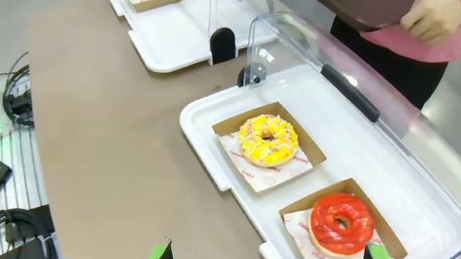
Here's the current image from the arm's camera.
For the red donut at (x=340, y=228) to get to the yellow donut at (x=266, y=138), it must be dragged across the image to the left.
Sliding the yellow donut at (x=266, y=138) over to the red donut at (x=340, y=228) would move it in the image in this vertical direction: down.
